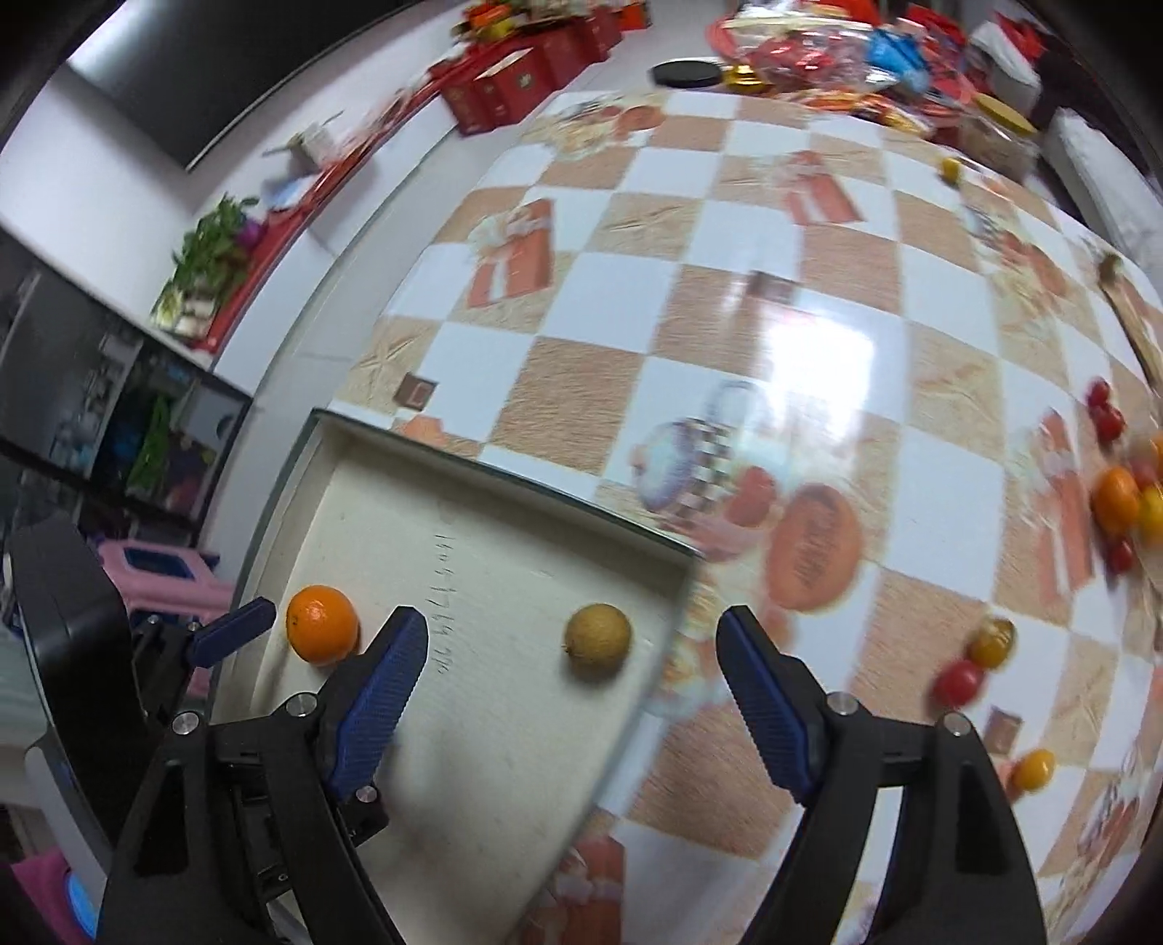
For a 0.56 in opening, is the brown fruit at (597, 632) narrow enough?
No.

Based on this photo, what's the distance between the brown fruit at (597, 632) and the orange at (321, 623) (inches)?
4.9 in.

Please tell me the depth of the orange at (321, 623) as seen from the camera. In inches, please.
6.8 in.

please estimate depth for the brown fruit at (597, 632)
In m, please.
0.151 m.

